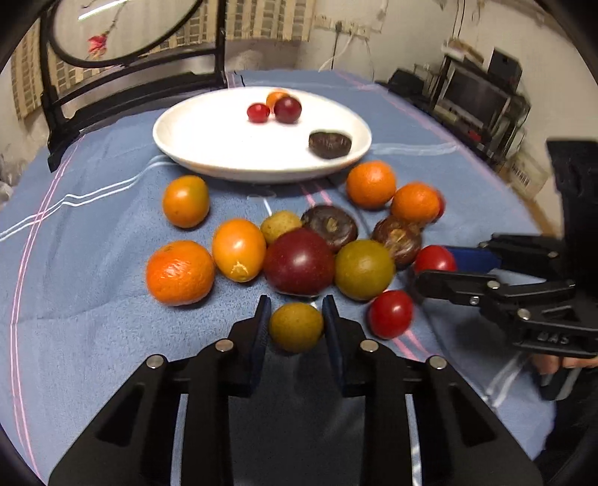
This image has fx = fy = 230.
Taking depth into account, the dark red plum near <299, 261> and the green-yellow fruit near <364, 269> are 4 cm apart.
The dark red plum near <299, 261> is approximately 4 cm in width.
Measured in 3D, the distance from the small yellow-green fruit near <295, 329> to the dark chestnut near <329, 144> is 18 cm.
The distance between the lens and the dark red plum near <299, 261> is 12 cm.
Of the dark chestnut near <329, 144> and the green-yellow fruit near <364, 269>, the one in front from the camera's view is the green-yellow fruit.
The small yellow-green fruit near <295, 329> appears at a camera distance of 10 cm.
